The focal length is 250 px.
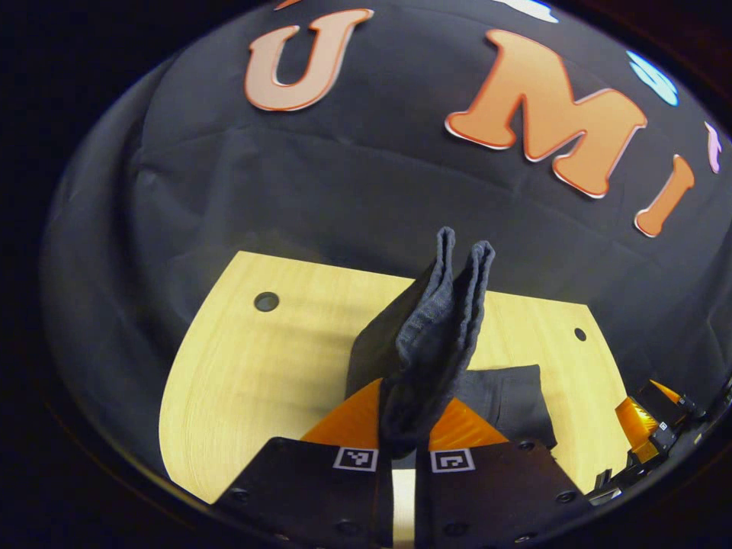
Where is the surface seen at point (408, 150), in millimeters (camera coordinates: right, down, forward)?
(67, -252, 380)

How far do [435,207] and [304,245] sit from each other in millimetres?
312

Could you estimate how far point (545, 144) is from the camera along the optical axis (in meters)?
0.291

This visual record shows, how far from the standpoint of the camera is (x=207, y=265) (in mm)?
645

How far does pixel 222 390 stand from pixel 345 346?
23.0cm

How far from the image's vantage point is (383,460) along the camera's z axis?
60 millimetres

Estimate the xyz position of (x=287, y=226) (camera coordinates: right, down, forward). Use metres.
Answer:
(-0.183, -0.125, 0.535)

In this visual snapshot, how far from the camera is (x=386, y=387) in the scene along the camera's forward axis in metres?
0.122

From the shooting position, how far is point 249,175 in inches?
17.75

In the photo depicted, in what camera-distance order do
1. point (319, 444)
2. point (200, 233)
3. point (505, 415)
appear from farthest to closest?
point (200, 233), point (505, 415), point (319, 444)

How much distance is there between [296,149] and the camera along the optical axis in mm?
397

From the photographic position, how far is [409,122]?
1.103ft

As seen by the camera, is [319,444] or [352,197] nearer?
[319,444]

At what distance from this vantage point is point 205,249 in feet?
1.995

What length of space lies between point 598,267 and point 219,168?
105.3 centimetres

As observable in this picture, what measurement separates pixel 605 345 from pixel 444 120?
2.740 feet

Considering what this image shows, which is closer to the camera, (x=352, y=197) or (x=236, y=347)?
(x=236, y=347)

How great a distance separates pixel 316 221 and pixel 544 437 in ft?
2.229

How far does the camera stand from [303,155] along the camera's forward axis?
408 millimetres

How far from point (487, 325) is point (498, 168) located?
14.73 inches

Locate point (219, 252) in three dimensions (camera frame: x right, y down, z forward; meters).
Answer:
(-0.435, -0.072, 0.623)

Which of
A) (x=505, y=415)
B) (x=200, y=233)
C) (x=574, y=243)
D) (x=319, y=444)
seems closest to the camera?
(x=319, y=444)

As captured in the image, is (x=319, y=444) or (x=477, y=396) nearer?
(x=319, y=444)
